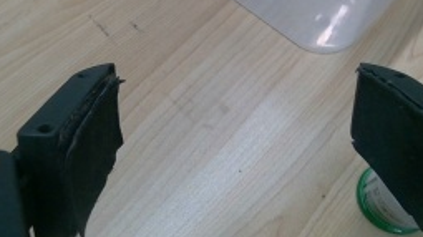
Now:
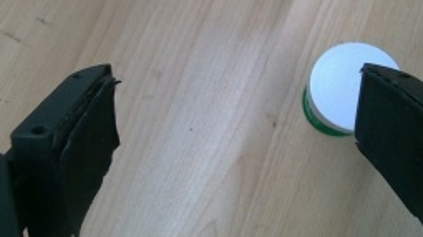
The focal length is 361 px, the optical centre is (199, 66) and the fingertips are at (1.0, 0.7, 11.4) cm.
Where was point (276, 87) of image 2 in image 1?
[335, 160]
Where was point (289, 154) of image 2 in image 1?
[330, 231]
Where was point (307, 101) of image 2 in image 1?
[363, 185]
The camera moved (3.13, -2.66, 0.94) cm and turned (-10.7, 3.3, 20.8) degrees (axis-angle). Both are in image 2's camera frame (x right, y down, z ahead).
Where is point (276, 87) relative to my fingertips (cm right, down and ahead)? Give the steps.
Match in image 1: (335, 160)
Lens distortion: small
With the camera's turn undone = (335, 160) rotated by (10.7, -3.3, -20.8) degrees = (321, 43)
Parallax in x = 321 - 276 = 45 px
Pixels from centre = 321 - 199 = 122 px
Depth = (focal length · move right - pixels from centre · move ahead) / parallax = (361 · 3.13 - 122 · 0.94) / 45 = (1129.93 - 114.68) / 45 = 1015.25 / 45 = 22.6 cm
Right of the camera = (x - centre x) · depth / focal length = (276 - 199) · 22.6 / 361 = 4.8 cm
Down from the camera = (y - centre y) · depth / focal length = (87 - 66) · 22.6 / 361 = 1.3 cm
From the fingertips = (right, down, depth) - fingertips = (4.8, 1.3, 22.6) - (1.0, 0.7, 11.4) = (3.8, 0.6, 11.2) cm
Between the fingers? no
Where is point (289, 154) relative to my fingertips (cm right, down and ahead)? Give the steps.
Match in image 1: (330, 231)
Lens distortion: small
With the camera's turn undone = (330, 231) rotated by (10.7, -3.3, -20.8) degrees = (336, 106)
Parallax in y = 106 - 154 = -48 px
Pixels from centre = 106 - 66 = 40 px
Depth = (focal length · move down - pixels from centre · move ahead) / parallax = (361 · (-2.66) - 40 · 0.94) / (-48) = (-960.26 - 37.6) / (-48) = -997.86 / (-48) = 20.8 cm
Right of the camera = (x - centre x) · depth / focal length = (289 - 199) · 20.8 / 361 = 5.2 cm
Down from the camera = (y - centre y) · depth / focal length = (154 - 66) · 20.8 / 361 = 5.1 cm
From the fingertips = (right, down, depth) - fingertips = (5.2, 5.1, 20.8) - (1.0, 0.7, 11.4) = (4.2, 4.4, 9.4) cm
Between the fingers? no
